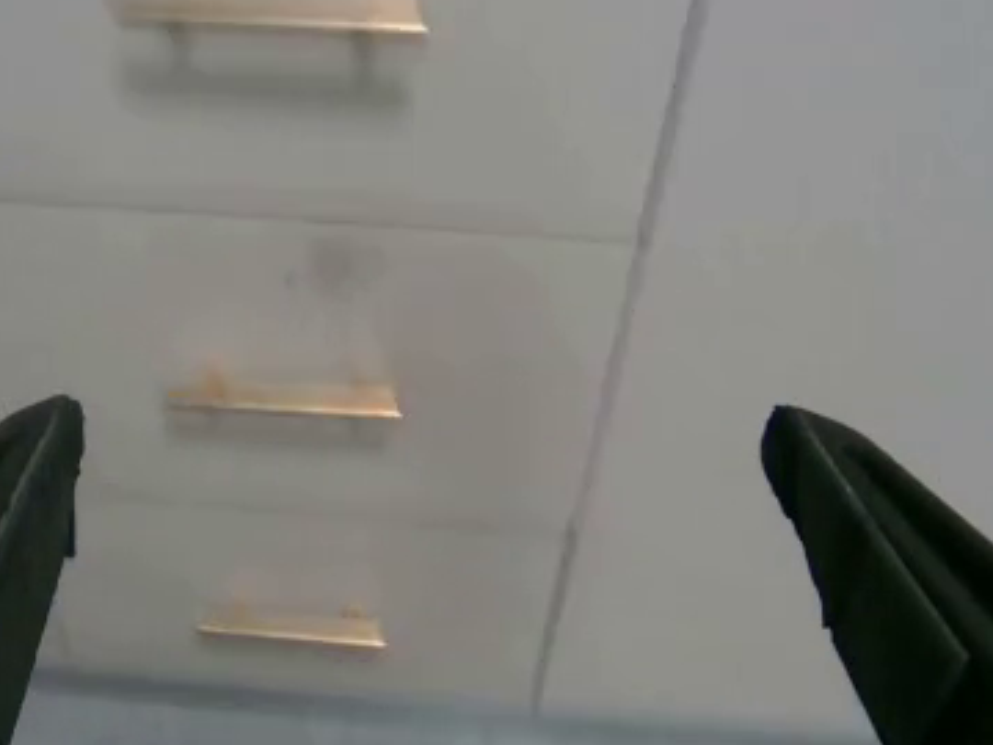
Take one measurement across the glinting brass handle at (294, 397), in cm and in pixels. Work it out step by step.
Physical span ≈ 15.2 cm
Endpoints: (166, 391), (398, 403)
Apparent span = √((398 − 166)² + (403 − 391)²) = 232 px
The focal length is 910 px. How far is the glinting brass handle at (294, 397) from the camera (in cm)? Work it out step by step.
Distance = focal length × physical span / apparent span = 910 × 15.2 / 232 = 59.6 cm
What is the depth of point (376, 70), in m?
0.455
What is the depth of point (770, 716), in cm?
80.5
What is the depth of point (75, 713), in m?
0.821
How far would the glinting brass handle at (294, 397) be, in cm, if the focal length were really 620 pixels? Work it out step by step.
Distance = focal length × physical span / apparent span = 620 × 15.2 / 232 = 40.6 cm
